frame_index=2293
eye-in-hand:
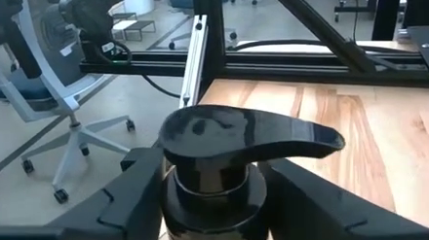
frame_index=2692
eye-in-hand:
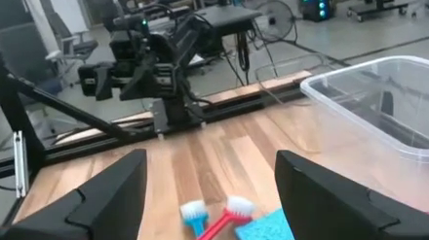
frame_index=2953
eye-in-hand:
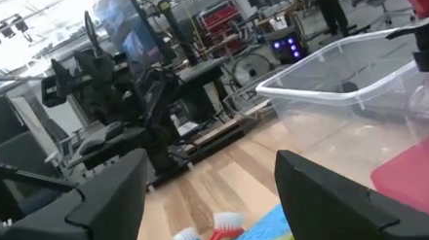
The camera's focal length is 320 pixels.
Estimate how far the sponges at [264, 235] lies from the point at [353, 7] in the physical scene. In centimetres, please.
497.9
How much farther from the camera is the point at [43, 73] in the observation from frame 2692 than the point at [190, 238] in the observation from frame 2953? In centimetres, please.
238.1
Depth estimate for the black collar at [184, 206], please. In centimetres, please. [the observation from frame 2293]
8.4
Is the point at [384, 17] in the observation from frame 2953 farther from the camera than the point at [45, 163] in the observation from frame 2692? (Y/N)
Y
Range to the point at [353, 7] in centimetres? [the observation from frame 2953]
465.0
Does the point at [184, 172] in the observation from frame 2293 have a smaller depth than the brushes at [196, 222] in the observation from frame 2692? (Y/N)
Y
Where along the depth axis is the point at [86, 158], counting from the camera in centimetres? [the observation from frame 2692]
73.7
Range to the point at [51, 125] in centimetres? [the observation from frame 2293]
181.3
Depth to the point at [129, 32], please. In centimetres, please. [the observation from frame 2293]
301.4
